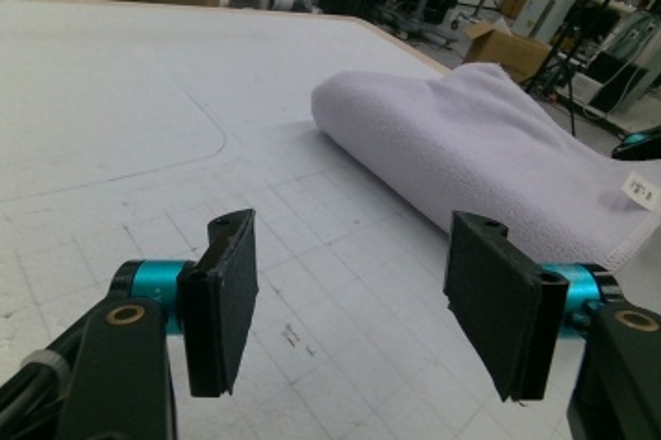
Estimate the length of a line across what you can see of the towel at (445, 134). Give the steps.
Actual size ≈ 19.1 cm
Endpoints: (330, 78), (649, 235)
Size in pixels = √((649 - 330)² + (235 - 78)²) = 356 px
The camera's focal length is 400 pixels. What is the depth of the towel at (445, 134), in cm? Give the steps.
Depth = focal length × actual size / size in pixels = 400 × 19.1 / 356 = 21.5 cm
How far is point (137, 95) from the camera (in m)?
0.253
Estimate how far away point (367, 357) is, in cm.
15.8
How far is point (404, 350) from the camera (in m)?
0.165
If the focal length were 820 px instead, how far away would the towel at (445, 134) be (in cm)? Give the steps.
Depth = focal length × actual size / size in pixels = 820 × 19.1 / 356 = 44.0 cm
